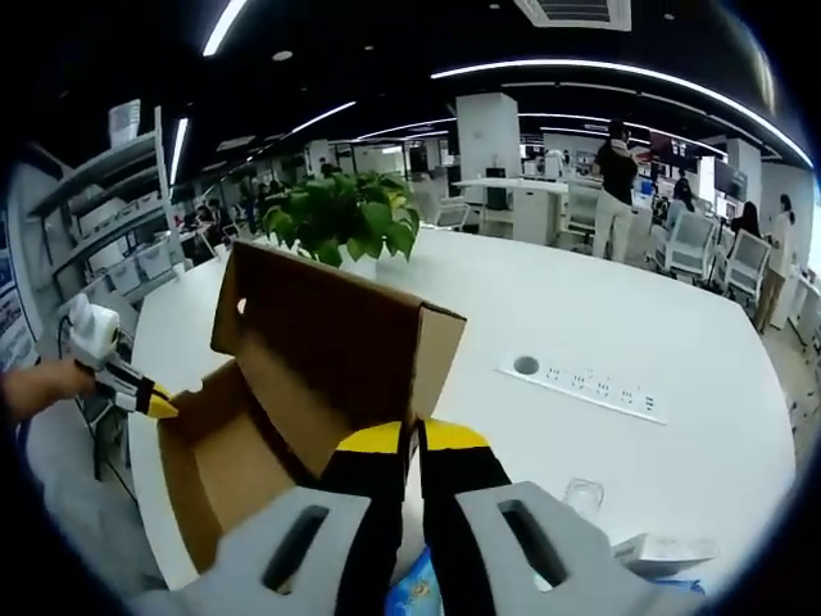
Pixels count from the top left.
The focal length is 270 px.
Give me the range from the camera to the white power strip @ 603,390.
around 0.302 meters
